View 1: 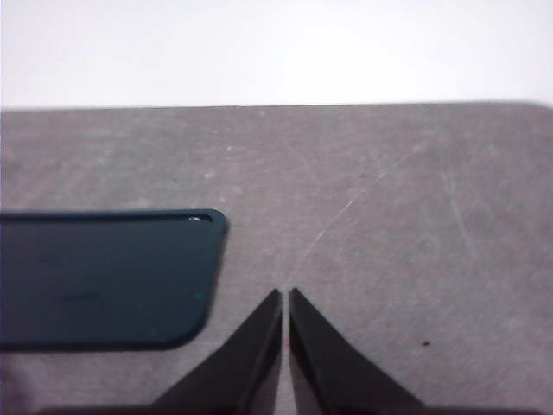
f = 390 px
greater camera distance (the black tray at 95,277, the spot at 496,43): The spot at 496,43.
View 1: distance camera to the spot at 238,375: 0.074 m.
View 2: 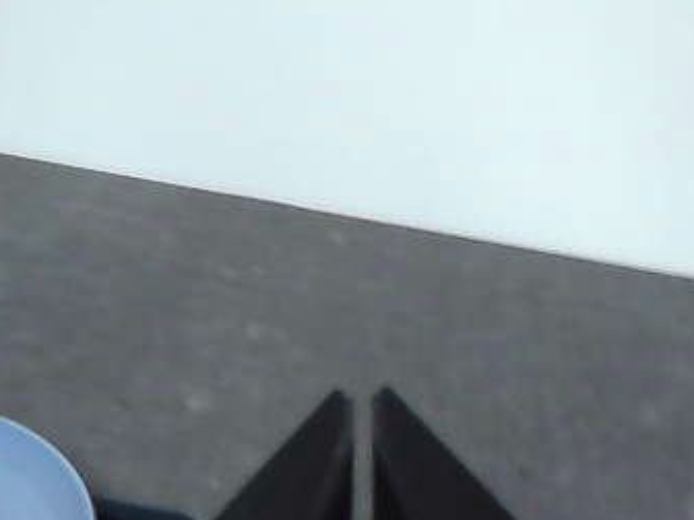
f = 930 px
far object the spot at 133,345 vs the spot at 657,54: The spot at 657,54.
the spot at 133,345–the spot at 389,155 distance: 0.267 m.
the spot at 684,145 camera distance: 0.703 m.
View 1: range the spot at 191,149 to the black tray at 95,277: 0.264 m.
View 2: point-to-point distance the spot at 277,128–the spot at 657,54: 0.293 m.
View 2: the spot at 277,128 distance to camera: 0.733 m.
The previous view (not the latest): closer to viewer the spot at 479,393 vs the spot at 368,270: The spot at 479,393.
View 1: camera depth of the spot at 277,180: 0.457 m.
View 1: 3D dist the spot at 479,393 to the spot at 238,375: 0.211 m.
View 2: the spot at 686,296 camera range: 0.732 m.
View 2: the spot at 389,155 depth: 0.733 m.
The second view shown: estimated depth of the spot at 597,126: 0.704 m.
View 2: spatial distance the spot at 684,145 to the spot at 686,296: 0.119 m.
